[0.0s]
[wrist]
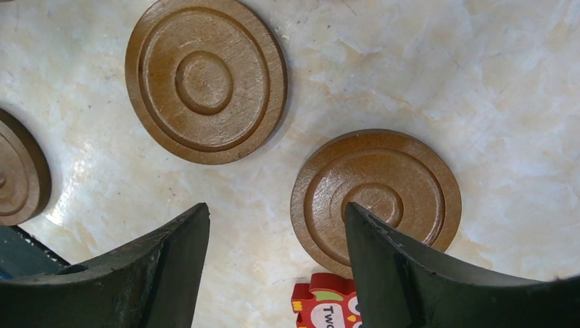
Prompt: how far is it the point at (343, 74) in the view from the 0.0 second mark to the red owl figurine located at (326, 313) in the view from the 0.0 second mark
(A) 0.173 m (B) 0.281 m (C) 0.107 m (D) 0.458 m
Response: (A) 0.173 m

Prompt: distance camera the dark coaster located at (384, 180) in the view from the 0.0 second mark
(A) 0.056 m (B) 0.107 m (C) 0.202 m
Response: (C) 0.202 m

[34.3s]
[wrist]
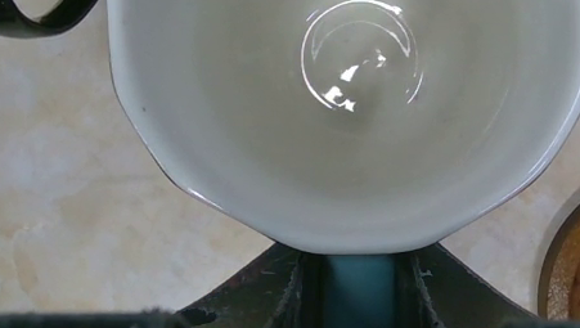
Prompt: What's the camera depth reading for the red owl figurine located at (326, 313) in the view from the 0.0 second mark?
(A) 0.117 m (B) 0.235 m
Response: (B) 0.235 m

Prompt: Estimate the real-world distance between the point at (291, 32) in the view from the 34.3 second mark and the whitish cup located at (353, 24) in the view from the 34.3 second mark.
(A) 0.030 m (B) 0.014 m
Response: (B) 0.014 m

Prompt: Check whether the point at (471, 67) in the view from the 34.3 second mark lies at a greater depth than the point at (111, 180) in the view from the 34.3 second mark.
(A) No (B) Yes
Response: (A) No

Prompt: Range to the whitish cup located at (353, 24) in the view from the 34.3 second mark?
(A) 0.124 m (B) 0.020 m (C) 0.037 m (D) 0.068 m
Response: (A) 0.124 m

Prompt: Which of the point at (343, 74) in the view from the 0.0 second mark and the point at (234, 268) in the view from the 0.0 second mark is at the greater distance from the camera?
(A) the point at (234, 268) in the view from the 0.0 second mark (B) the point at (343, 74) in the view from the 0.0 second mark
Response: (A) the point at (234, 268) in the view from the 0.0 second mark

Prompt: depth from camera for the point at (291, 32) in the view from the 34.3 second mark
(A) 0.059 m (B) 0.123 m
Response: (B) 0.123 m

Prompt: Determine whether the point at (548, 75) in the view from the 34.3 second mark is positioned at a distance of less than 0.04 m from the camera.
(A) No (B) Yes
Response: (A) No

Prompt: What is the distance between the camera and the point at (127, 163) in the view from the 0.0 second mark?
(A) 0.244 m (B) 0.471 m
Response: (A) 0.244 m

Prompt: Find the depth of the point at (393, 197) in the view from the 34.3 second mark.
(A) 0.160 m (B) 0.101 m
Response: (B) 0.101 m

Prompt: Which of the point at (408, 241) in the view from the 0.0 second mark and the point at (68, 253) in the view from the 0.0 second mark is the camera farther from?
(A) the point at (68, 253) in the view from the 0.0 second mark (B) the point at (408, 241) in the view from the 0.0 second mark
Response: (A) the point at (68, 253) in the view from the 0.0 second mark

